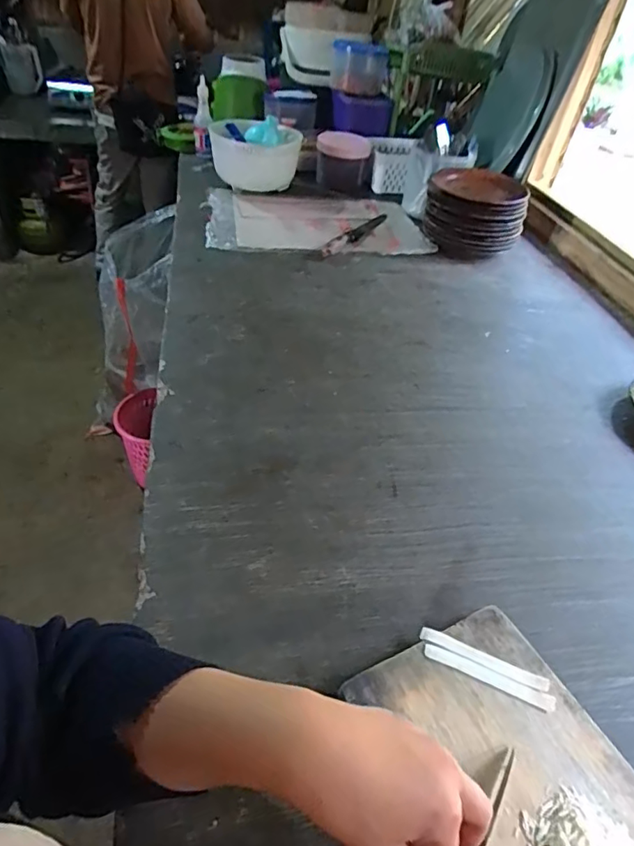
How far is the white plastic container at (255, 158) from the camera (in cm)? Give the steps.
Edges: (210, 150), (300, 150)
True size parallel to the image plane ≈ 19.7 cm
Size in the image = 300 - 210 = 90 px
Focal length ≈ 530 px
Depth = focal length * true size / size in the image = 530 * 19.7 / 90 = 116.0 cm
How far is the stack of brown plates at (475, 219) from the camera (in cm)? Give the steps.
Edges: (422, 214), (527, 214)
True size parallel to the image plane ≈ 20.6 cm
Size in the image = 527 - 422 = 105 px
Depth = focal length * true size / size in the image = 530 * 20.6 / 105 = 104.0 cm
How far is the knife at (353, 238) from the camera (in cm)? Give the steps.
Edges: (320, 251), (386, 220)
True size parallel to the image plane ≈ 14.6 cm
Size in the image = sqrt((386 - 320)^2 + (251 - 220)^2) = 73 px
Depth = focal length * true size / size in the image = 530 * 14.6 / 73 = 106.0 cm
